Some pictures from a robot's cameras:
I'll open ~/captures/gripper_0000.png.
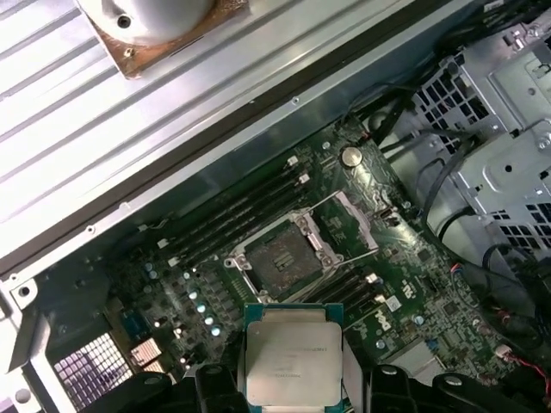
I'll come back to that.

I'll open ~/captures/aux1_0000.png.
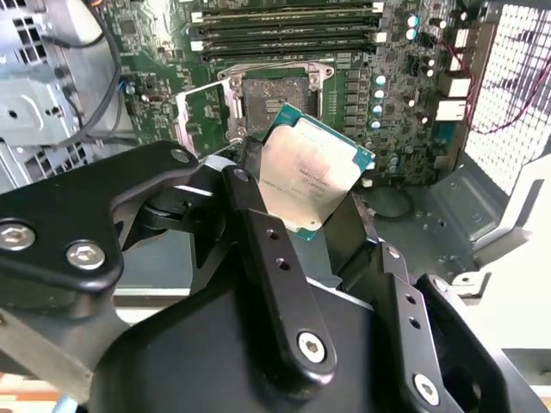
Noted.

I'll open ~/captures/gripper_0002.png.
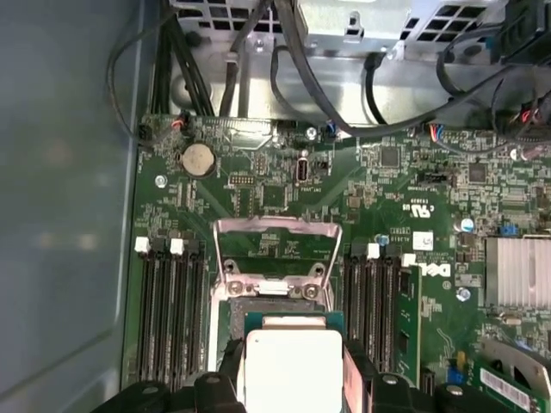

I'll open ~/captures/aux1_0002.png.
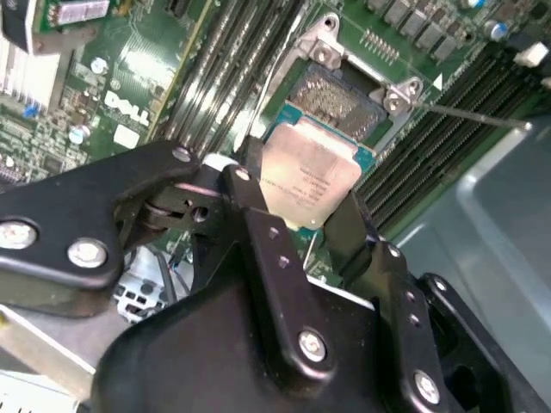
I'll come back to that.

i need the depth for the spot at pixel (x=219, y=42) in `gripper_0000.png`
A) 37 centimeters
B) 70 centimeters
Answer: A)
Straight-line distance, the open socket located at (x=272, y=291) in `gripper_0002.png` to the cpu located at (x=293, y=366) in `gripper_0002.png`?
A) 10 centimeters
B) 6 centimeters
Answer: B)
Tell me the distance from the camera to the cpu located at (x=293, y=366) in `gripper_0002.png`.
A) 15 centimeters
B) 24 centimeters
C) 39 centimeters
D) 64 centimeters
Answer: A)
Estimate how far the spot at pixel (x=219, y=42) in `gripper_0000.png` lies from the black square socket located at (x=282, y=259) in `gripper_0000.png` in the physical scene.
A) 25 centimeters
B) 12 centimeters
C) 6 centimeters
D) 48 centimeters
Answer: A)
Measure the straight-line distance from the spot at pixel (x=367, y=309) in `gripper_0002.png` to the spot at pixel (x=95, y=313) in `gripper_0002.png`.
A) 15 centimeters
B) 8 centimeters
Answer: A)
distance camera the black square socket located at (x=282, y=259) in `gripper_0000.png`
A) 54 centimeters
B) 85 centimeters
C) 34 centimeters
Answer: C)
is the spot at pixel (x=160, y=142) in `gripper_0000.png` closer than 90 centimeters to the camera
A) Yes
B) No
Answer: A)
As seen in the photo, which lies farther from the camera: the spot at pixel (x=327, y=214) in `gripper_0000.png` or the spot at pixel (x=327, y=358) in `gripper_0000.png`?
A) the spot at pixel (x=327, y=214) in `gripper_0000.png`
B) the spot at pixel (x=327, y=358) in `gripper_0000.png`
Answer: A)
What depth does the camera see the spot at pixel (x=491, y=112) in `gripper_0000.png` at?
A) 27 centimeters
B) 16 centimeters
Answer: A)
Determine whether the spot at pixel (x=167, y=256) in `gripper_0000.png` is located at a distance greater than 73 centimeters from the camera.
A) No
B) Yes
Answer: A)
